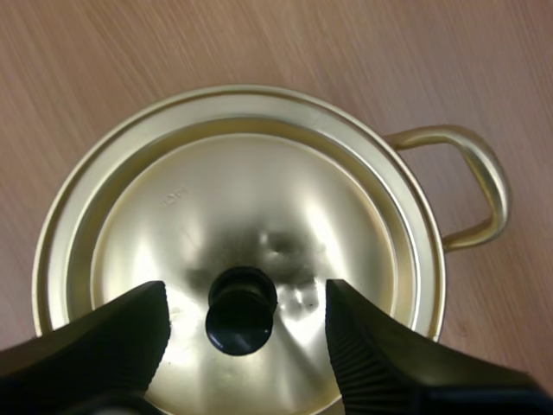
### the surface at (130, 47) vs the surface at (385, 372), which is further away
the surface at (130, 47)

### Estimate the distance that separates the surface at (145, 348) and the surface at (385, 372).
7.5 cm

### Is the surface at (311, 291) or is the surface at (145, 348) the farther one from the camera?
the surface at (311, 291)

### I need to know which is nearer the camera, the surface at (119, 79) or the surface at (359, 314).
the surface at (359, 314)

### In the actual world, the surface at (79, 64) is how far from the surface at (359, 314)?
20.5 cm

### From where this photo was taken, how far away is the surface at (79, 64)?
19.2 cm

